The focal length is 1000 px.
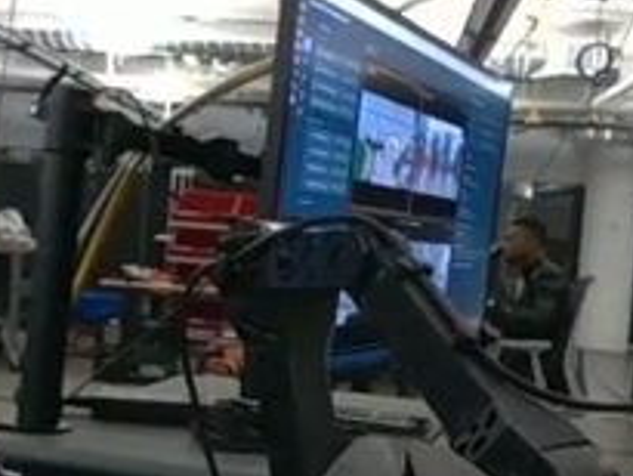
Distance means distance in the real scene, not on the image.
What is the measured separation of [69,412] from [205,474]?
0.933 ft

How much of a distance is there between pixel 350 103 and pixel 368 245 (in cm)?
45.7

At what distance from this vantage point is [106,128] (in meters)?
1.153

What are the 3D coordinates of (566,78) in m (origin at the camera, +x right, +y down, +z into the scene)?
(1.270, -0.801, 5.154)

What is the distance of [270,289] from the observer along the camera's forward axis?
0.649 metres

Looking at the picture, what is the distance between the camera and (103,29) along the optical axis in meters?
5.070

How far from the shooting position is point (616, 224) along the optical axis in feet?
16.925

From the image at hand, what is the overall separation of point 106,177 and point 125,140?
5.2 cm

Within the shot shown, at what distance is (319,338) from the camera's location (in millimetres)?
663

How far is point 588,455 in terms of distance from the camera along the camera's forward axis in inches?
21.42

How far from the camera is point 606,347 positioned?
509.2 centimetres

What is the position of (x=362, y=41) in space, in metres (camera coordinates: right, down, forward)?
(0.048, -0.203, 1.064)

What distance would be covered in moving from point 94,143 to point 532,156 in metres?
4.358

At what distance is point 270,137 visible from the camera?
0.944 metres

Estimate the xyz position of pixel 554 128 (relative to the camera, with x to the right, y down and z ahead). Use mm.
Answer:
(1221, -556, 5197)

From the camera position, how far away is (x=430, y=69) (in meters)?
1.244
